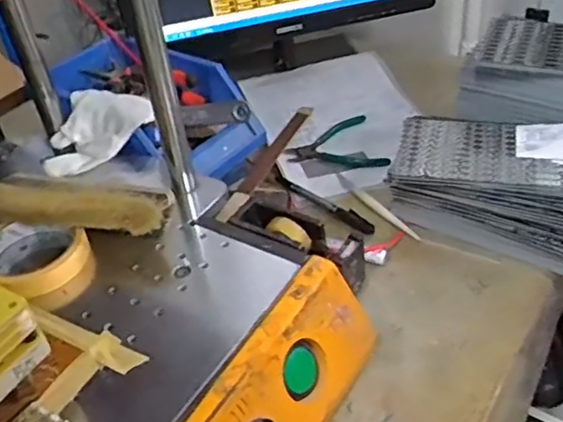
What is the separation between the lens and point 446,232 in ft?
2.161

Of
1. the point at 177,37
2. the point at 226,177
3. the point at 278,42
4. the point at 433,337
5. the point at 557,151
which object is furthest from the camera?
the point at 278,42

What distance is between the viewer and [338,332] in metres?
0.525

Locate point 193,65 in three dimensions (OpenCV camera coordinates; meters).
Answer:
(-0.106, -0.174, 0.762)

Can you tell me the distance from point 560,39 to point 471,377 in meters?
0.379

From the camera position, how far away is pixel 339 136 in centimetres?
81.5

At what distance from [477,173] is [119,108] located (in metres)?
0.385

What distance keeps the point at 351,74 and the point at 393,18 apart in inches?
4.71

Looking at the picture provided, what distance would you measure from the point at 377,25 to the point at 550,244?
47.7 centimetres

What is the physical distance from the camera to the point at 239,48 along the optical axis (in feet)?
3.207

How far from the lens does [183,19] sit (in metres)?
0.886

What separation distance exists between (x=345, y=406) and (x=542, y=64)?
41.6cm

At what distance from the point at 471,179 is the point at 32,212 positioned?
413 millimetres

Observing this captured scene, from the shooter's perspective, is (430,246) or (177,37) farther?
(177,37)

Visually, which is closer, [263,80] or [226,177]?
[226,177]

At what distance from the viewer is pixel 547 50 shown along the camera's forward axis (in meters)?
0.676

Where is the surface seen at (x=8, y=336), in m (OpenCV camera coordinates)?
(-0.177, 0.081, 0.412)

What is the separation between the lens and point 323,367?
0.515 m

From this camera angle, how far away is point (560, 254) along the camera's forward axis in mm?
607

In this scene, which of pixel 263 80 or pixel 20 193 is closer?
pixel 20 193

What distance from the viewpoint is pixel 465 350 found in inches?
21.81

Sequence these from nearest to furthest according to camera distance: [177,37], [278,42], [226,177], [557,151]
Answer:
[557,151] → [226,177] → [177,37] → [278,42]

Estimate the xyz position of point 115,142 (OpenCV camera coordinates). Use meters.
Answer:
(-0.173, -0.071, 0.660)
